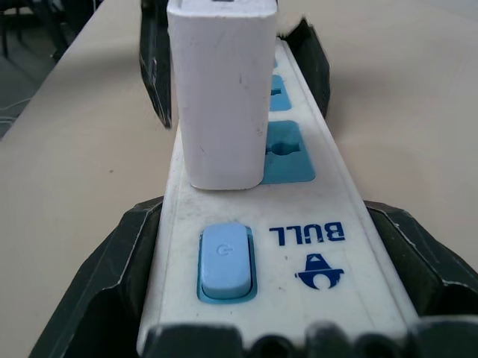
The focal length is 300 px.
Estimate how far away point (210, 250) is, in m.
0.069
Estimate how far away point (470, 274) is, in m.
0.060
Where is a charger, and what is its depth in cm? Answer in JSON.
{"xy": [220, 98], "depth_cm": 6.8}
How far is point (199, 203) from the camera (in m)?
0.081
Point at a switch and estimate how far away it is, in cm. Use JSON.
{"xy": [225, 261], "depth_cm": 6.7}
